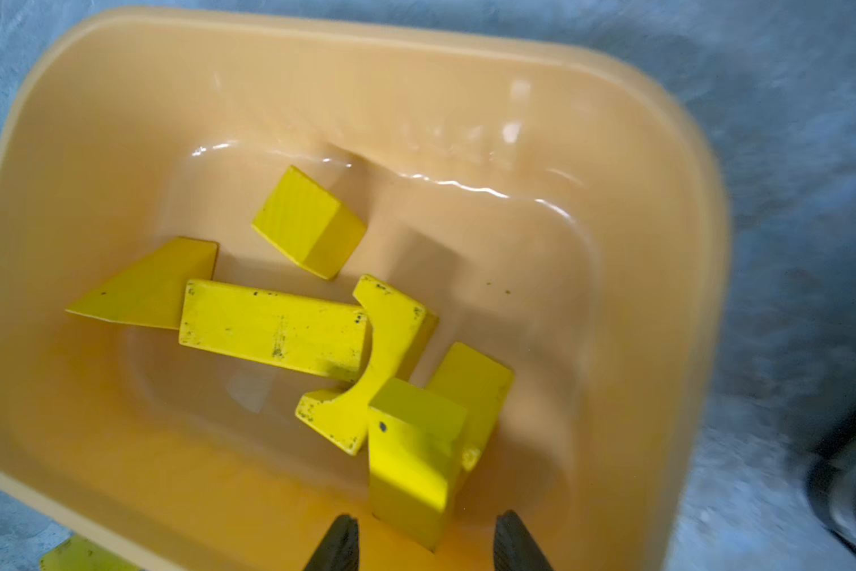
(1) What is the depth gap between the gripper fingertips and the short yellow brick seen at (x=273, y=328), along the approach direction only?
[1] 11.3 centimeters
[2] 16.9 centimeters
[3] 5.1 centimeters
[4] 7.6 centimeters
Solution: 4
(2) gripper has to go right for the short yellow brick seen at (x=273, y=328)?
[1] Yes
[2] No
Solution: 2
